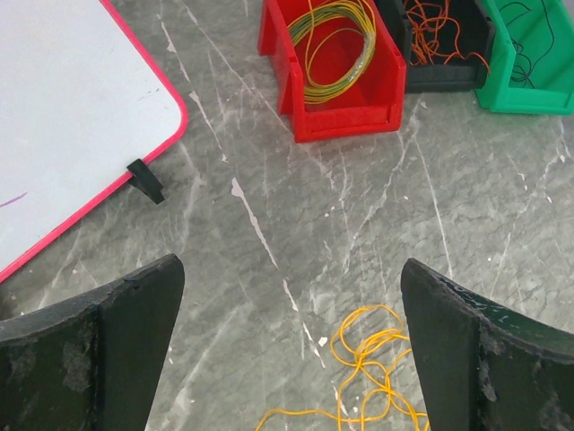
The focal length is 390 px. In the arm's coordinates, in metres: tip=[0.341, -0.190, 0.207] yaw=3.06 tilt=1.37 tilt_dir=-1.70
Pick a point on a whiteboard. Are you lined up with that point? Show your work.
Whiteboard: pixel (55, 105)
Going straight down, the gripper lands at: (251, 346)
Gap right in the image: about -0.163 m
Gap up in the image: about 0.150 m
Image right, in the arm's axes = (cos(yaw), sin(yaw)) = (cos(3.06), sin(3.06)) = (-0.997, 0.082)
Image up, in the arm's axes = (-sin(yaw), cos(yaw)) = (-0.082, -0.997)
Move = gap right * image right + gap up * image up = -0.163 * (-0.997, 0.082) + 0.150 * (-0.082, -0.997) = (0.150, -0.163) m
Target = tip + move = (0.341, -0.190) + (0.150, -0.163) = (0.491, -0.353) m
Distance to move = sqrt(0.150^2 + (-0.163)^2) = 0.222 m
Lined up (within 0.02 m)? 0.222 >= 0.02, so no
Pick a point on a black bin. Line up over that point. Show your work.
Black bin: pixel (459, 75)
Going straight down, the gripper lands at: (251, 346)
Gap right in the image: about 0.225 m
Gap up in the image: about 0.316 m
Image right, in the arm's axes = (cos(yaw), sin(yaw)) = (cos(3.06), sin(3.06)) = (-0.997, 0.082)
Image up, in the arm's axes = (-sin(yaw), cos(yaw)) = (-0.082, -0.997)
Move = gap right * image right + gap up * image up = 0.225 * (-0.997, 0.082) + 0.316 * (-0.082, -0.997) = (-0.250, -0.297) m
Target = tip + move = (0.341, -0.190) + (-0.250, -0.297) = (0.091, -0.487) m
Distance to move = sqrt((-0.250)^2 + (-0.297)^2) = 0.388 m
Lined up before moving (within 0.02 m)? 0.388 >= 0.02, so no
